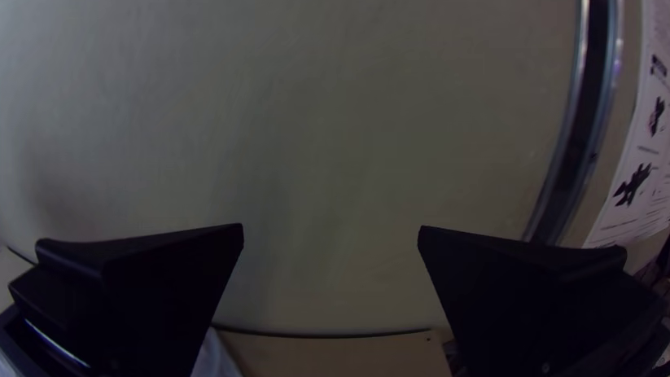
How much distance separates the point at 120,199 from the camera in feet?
1.03

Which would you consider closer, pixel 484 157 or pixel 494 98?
pixel 494 98

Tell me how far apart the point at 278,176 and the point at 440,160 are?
0.613 feet

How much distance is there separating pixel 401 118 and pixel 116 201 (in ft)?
1.31

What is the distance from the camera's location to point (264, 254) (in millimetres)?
360

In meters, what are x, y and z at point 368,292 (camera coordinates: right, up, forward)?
(0.051, -0.160, 0.407)

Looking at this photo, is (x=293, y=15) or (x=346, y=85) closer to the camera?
(x=293, y=15)

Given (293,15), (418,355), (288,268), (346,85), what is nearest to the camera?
(293,15)

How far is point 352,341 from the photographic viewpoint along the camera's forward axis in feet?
1.43

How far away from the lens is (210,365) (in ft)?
1.16

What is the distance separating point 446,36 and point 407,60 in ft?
0.17

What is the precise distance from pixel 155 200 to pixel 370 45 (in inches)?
12.66

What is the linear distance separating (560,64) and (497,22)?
4.88 inches

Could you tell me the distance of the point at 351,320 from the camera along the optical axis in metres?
0.44

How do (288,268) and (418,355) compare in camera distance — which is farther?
(418,355)

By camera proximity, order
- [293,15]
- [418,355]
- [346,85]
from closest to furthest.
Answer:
[293,15] → [346,85] → [418,355]

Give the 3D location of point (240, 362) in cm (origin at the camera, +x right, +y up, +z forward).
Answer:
(-15.0, -28.7, 37.2)

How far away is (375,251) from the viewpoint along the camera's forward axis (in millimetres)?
366

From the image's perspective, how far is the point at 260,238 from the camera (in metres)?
0.35

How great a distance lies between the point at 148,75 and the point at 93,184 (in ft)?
0.67

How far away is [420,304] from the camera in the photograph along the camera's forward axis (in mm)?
434

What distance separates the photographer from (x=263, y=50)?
0.24 meters

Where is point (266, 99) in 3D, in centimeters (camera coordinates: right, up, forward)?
(-6.9, 8.8, 26.6)
